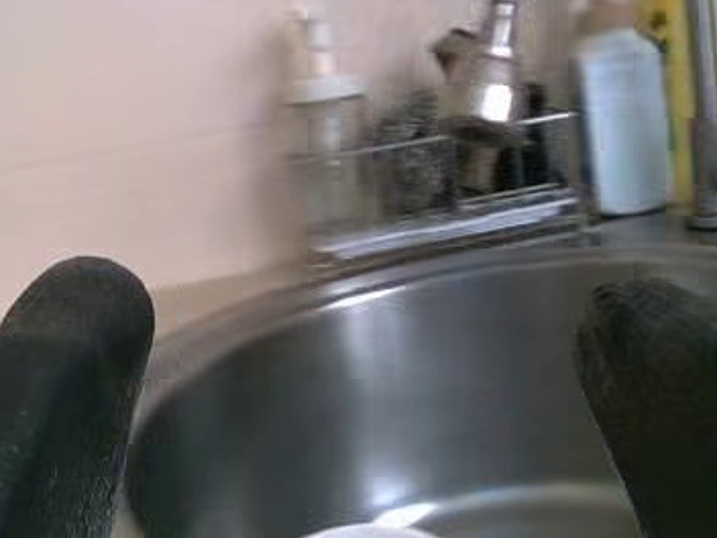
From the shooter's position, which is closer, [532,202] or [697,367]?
[697,367]

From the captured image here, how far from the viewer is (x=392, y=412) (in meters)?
0.55

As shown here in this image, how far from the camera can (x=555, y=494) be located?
56.9cm

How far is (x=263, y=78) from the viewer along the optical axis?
0.60 metres

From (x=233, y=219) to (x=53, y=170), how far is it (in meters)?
0.14

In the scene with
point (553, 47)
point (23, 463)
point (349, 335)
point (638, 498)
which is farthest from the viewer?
point (553, 47)

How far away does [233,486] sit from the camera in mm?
461

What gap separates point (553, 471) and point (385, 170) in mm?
232

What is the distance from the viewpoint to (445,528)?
53.8cm

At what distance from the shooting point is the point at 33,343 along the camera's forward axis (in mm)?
76

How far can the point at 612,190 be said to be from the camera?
0.60 m

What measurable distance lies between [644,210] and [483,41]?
0.877 ft

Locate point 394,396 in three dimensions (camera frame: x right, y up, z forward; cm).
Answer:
(2.2, -8.2, 54.6)

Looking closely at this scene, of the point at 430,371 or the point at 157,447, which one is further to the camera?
the point at 430,371

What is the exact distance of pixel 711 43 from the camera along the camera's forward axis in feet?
1.76

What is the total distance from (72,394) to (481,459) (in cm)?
51.3

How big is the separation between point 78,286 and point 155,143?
53.1 cm

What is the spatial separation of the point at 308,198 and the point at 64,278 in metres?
0.50

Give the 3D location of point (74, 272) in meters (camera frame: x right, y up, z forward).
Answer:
(-0.033, 0.000, 0.095)

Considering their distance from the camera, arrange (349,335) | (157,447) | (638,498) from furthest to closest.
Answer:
(349,335) > (157,447) > (638,498)

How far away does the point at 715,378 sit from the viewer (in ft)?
0.25

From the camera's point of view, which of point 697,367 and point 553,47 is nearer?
point 697,367

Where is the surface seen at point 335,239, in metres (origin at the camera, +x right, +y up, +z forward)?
(-0.017, 0.021, 0.575)
